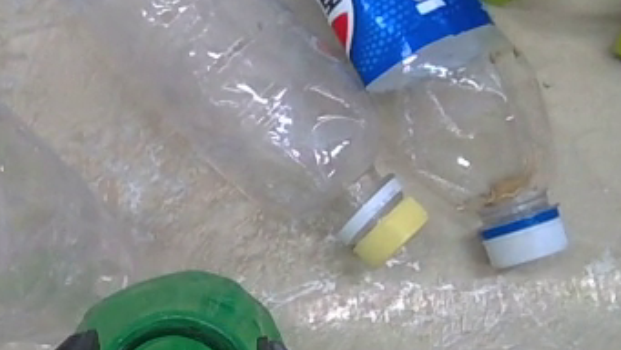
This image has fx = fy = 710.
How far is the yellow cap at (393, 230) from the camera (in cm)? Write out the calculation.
True span: about 2.9 cm
Edges: (363, 261), (419, 204)
Span in the image = sqrt((419 - 363)^2 + (261 - 204)^2) = 80 px
Distance = focal length * true span / span in the image = 710 * 2.9 / 80 = 25.7 cm
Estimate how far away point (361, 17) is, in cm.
26.9
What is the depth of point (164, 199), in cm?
31.2
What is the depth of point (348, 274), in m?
0.300
